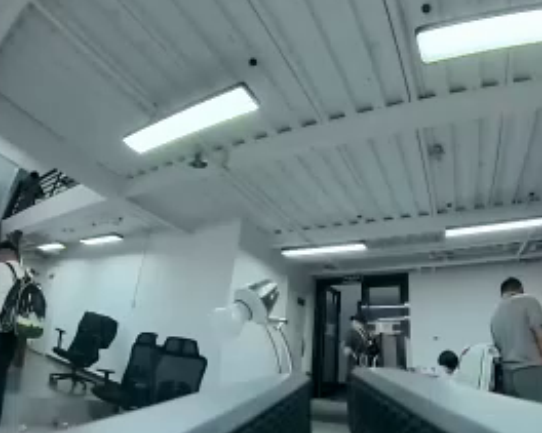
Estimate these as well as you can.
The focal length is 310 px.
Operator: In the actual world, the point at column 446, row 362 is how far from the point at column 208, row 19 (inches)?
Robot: I'd say 149.0 in.
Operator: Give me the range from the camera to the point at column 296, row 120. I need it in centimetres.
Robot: The depth is 258.5 cm.
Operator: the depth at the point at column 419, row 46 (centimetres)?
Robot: I'd say 135.6 cm.
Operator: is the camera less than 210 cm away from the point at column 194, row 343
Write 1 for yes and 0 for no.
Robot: 0
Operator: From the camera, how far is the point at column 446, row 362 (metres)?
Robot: I'd say 2.807 m.
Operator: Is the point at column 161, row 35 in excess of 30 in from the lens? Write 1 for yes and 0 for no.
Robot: 1
